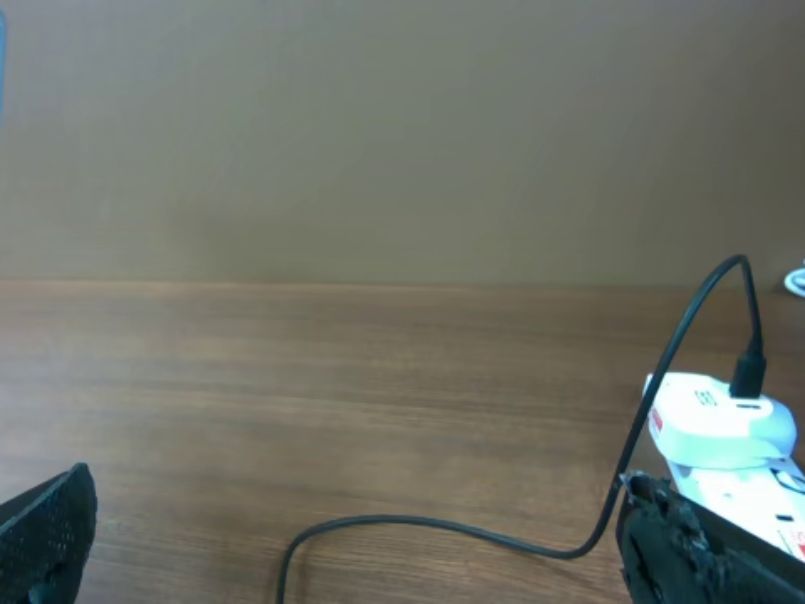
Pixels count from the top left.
| the black connector at pixel (745, 385) ahead of fingertips along the approach axis | 19.6 centimeters |
| the black connector at pixel (745, 385) sideways correction | 22.4 centimeters to the right |
